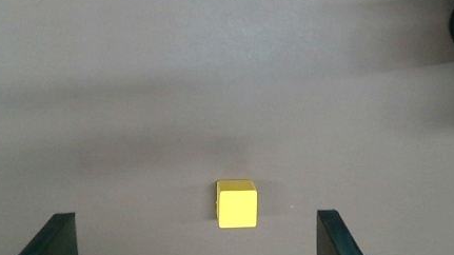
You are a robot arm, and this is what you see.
Can the hand, opened 1 inch, get around the yellow block @ (236, 194)?
nope
